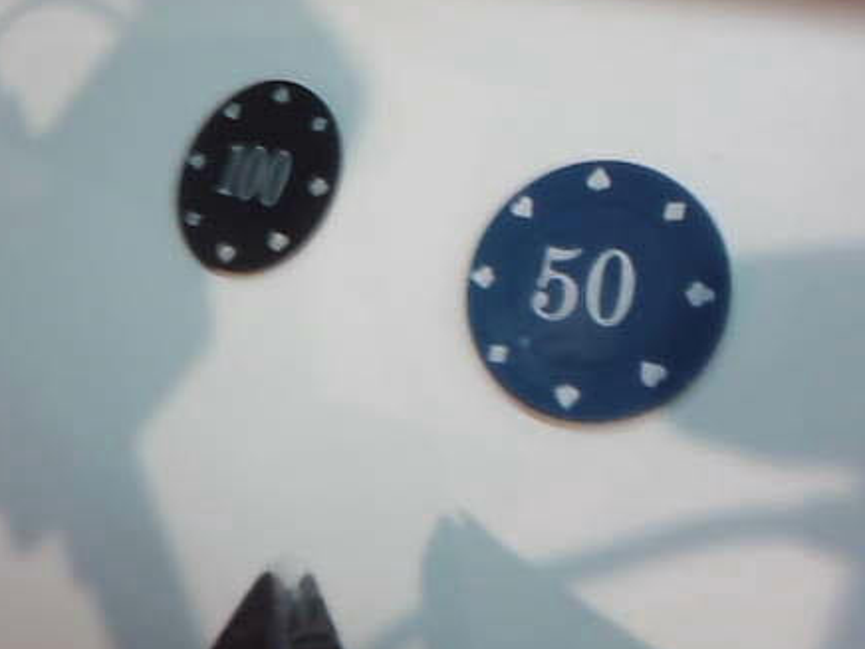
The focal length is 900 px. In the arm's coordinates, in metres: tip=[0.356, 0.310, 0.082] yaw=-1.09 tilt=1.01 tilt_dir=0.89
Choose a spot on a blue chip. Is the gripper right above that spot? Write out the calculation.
Blue chip: pixel (600, 272)
Where the gripper would land: (478, 572)
Error right in the picture ≈ 0.022 m
Error up in the picture ≈ 0.042 m
Picture right, in the arm's axes = (cos(yaw), sin(yaw)) = (cos(-1.09), sin(-1.09)) = (0.462, -0.887)
Picture up, in the arm's axes = (-sin(yaw), cos(yaw)) = (0.887, 0.462)
Move = error right × picture right + error up × picture up = 0.022 × (0.462, -0.887) + 0.042 × (0.887, 0.462) = (0.047, 0.000) m
Goal = tip + move = (0.356, 0.310) + (0.047, 0.000) = (0.403, 0.310) m
Length of the move = √(0.047² + 0.000²) = 0.047 m
Lined up (within 0.02 m)? 0.047 ≥ 0.02, so no
